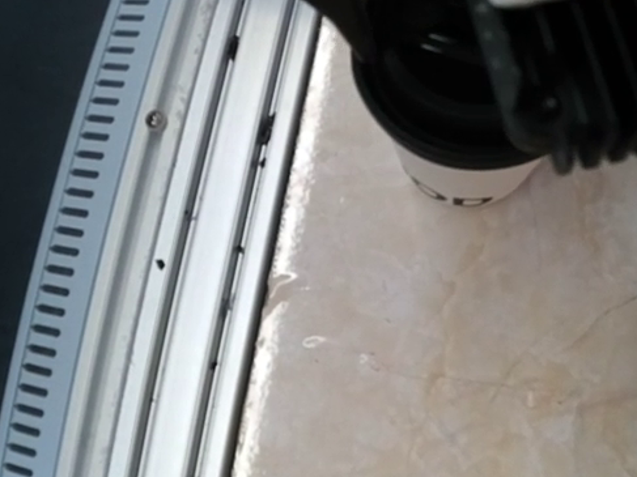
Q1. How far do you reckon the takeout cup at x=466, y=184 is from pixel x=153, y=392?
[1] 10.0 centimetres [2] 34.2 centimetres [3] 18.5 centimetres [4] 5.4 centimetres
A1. [3] 18.5 centimetres

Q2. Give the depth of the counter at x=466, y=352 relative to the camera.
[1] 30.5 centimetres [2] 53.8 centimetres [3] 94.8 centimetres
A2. [1] 30.5 centimetres

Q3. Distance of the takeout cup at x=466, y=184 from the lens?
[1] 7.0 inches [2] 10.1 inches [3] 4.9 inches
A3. [2] 10.1 inches

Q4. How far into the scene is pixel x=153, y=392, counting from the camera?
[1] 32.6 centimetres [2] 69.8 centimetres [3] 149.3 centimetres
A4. [1] 32.6 centimetres

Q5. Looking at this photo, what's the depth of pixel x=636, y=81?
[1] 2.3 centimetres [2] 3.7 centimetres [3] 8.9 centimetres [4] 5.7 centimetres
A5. [3] 8.9 centimetres

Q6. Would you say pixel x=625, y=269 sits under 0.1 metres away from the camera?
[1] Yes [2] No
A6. [2] No

